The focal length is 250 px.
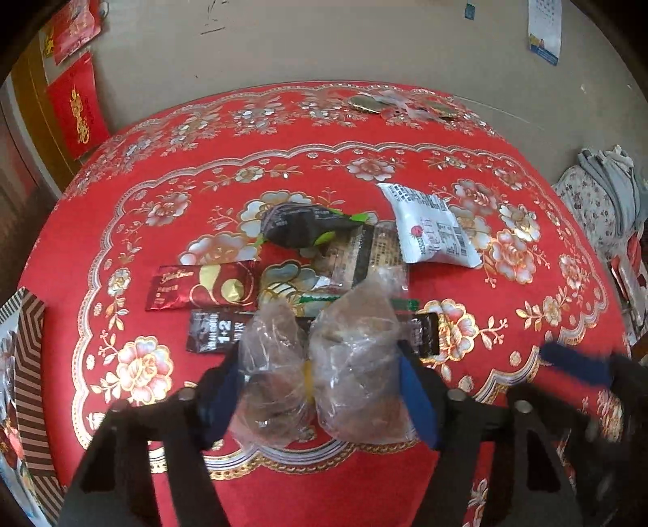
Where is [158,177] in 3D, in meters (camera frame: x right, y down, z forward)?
(-0.185, -0.116, 0.223)

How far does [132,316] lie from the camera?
14.0cm

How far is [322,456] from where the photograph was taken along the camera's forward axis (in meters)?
0.105

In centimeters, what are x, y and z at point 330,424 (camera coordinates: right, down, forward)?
(0.4, 6.1, 9.1)

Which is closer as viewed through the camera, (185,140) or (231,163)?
(231,163)

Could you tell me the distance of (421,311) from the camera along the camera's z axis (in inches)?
5.83

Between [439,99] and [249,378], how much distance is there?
1.914ft

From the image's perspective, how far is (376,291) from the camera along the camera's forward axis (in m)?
0.112

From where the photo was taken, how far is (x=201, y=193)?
0.671 feet

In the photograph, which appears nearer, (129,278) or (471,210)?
(129,278)

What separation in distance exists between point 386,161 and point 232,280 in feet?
0.636

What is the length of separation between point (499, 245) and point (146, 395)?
0.294 m

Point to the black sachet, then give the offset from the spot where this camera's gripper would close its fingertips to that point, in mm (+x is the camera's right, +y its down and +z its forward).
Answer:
(214,333), offset (-61, -4, 1)

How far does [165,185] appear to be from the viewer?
21.4cm

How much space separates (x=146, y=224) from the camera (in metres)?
0.185

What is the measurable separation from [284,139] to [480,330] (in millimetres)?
272

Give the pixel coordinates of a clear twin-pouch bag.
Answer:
(324, 364)

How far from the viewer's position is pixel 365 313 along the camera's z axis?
0.339ft

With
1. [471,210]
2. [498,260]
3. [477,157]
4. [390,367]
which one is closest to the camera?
[390,367]
